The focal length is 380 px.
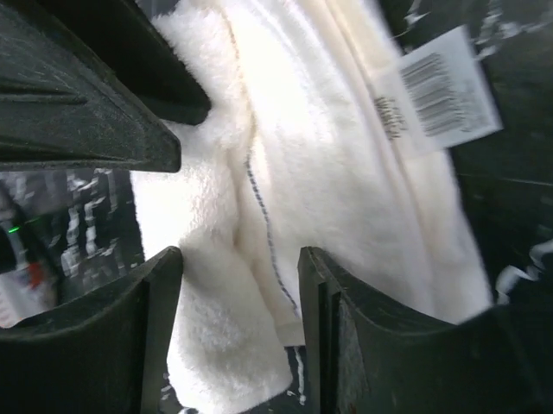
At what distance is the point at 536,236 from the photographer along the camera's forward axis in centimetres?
11.6

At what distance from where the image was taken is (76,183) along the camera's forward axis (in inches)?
12.57

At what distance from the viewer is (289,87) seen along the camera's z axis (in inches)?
5.30

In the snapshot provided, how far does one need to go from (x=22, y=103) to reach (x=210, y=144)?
0.067m

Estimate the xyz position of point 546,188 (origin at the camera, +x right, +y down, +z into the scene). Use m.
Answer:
(0.078, -0.005, 0.111)

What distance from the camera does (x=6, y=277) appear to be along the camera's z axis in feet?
1.939

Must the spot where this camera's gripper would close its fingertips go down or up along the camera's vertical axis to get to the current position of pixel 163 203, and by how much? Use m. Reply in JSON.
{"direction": "up", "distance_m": 0.020}

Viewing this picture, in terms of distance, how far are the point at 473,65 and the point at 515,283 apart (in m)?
0.070

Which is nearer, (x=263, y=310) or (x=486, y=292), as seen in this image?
(x=486, y=292)

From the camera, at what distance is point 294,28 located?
124 millimetres

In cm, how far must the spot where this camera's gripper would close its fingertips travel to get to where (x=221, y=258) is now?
1.0

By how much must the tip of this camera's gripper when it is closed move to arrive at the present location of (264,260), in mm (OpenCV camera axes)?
(9, 6, 22)

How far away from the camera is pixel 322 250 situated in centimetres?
13.5

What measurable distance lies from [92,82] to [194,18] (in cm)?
6.1

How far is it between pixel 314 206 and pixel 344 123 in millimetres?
33

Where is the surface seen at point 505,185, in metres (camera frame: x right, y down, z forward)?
(0.070, -0.007, 0.118)

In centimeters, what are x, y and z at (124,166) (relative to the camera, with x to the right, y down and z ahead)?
(-5.2, -1.4, 12.7)

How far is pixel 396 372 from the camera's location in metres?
0.053

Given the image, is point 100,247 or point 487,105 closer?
point 487,105

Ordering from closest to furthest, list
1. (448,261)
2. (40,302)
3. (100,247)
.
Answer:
(448,261)
(100,247)
(40,302)

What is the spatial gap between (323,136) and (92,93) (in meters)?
0.075

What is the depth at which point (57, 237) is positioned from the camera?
0.385m

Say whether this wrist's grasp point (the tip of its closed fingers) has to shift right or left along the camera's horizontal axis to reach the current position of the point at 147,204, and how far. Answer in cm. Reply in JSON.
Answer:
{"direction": "left", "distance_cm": 4.1}

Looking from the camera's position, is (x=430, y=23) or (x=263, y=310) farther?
(x=263, y=310)

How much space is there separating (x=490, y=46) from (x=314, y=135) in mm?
58

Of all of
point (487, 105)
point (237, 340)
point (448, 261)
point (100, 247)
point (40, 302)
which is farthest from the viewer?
point (40, 302)

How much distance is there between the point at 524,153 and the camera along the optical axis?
113mm
